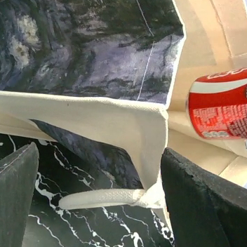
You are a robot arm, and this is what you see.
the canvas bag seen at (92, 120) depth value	24.0 cm
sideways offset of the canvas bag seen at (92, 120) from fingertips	0.6 cm to the left
